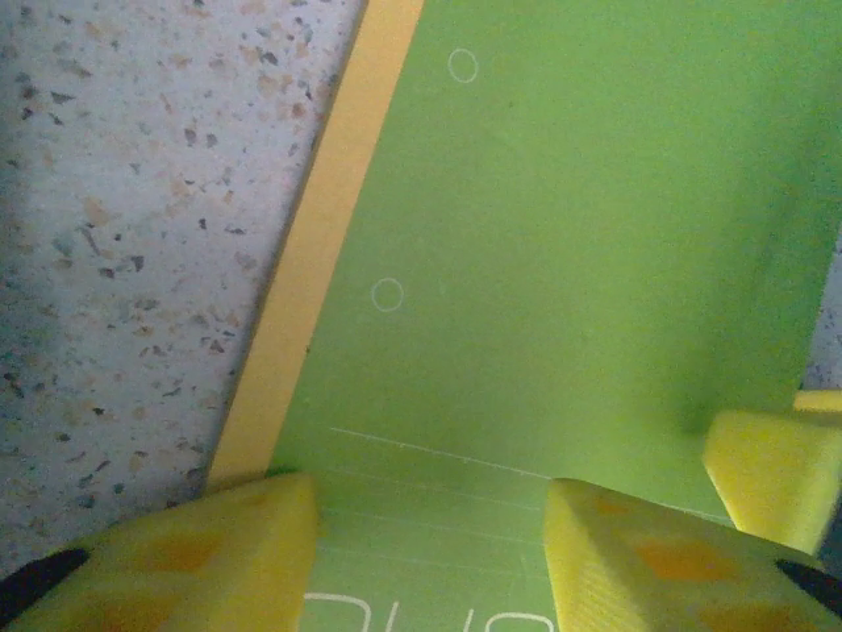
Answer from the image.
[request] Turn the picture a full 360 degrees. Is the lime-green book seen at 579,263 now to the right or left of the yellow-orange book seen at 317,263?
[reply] right
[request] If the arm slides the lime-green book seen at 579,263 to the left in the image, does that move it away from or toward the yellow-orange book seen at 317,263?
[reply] toward
